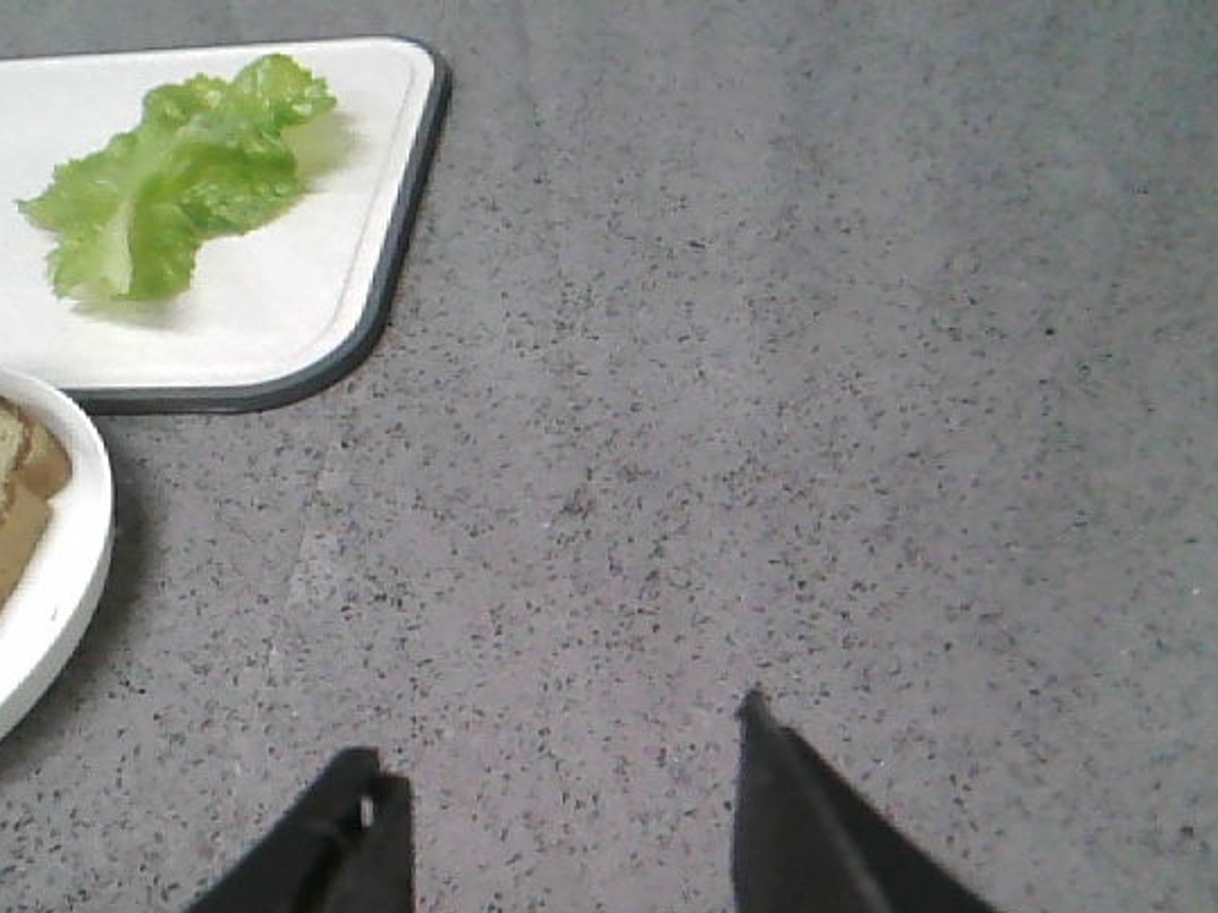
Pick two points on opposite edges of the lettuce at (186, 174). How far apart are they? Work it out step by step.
Physical span: about 13.7 cm
Edge pixels: (52, 278), (313, 77)
Apparent span = sqrt((313 - 52)^2 + (278 - 77)^2) = 329 px
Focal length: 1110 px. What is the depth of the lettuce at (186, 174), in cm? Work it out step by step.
Distance from the camera = focal length * physical span / apparent span = 1110 * 13.7 / 329 = 46.2 cm
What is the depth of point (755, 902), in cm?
10.5
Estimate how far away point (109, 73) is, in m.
0.543
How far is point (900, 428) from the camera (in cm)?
34.6
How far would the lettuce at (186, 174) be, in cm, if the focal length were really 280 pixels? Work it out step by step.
Distance from the camera = focal length * physical span / apparent span = 280 * 13.7 / 329 = 11.7 cm
